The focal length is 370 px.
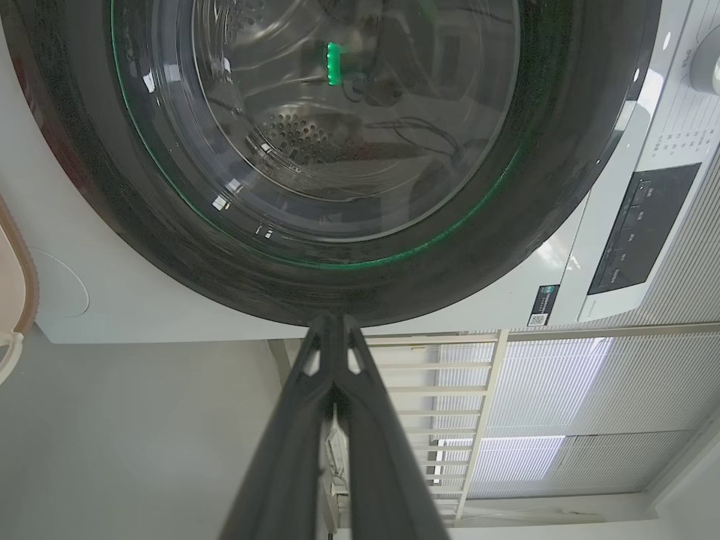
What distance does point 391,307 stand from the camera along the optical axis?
406 mm

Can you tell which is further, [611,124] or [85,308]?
[85,308]

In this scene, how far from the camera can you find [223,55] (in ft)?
1.098

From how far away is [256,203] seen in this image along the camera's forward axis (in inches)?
15.69

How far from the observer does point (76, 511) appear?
59.2 centimetres

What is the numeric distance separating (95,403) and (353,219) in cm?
63.0

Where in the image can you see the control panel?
[644,224]

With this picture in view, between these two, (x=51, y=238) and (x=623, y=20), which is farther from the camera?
(x=51, y=238)

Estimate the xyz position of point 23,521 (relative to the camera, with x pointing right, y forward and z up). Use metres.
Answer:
(-0.510, 0.483, -0.381)

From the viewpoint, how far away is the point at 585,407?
193.3 centimetres

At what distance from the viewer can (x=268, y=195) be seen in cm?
39.9

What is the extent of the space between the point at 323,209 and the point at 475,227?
16.0 cm

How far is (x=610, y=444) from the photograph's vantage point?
207.4 cm

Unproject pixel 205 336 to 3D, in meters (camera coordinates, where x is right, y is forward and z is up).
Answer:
(-0.195, 0.447, -0.084)

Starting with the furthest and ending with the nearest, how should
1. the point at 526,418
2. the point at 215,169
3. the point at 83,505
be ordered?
the point at 526,418
the point at 83,505
the point at 215,169

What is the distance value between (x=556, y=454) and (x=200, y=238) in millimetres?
2523

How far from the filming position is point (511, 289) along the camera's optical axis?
41.4cm

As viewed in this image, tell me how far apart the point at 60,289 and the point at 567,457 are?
262.6cm
